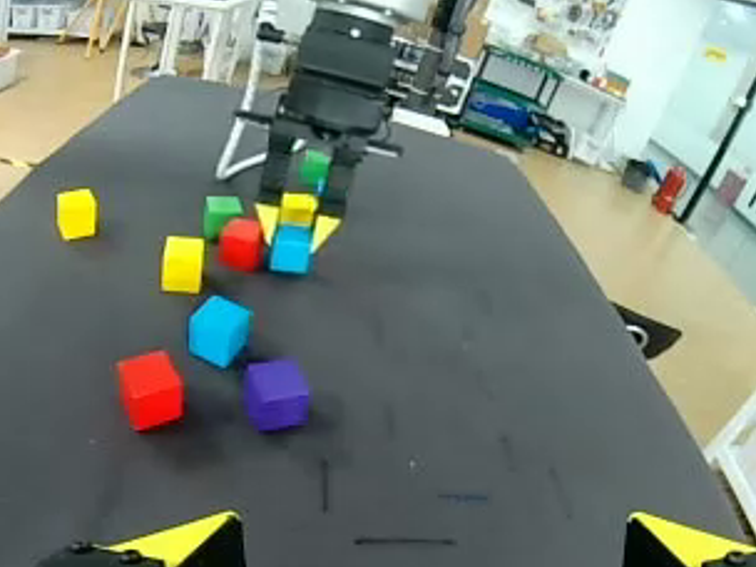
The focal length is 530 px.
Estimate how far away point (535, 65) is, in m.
3.723
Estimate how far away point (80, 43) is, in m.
3.080
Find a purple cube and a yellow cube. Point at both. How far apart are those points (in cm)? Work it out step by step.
Purple cube: at (274, 386), depth: about 28.7 cm
Yellow cube: at (75, 205), depth: about 34.5 cm
Offset in the image plane: about 25.3 cm
Depth offset = 34.5 - 28.7 = 5.8 cm
Total distance = sqrt(offset in the image plane^2 + depth offset^2) = sqrt(25.3^2 + 5.8^2) = 26.0 cm
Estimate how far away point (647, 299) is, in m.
2.672
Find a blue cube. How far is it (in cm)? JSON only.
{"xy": [220, 329], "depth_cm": 30.8}
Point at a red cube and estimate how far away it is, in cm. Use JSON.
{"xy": [147, 379], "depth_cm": 25.3}
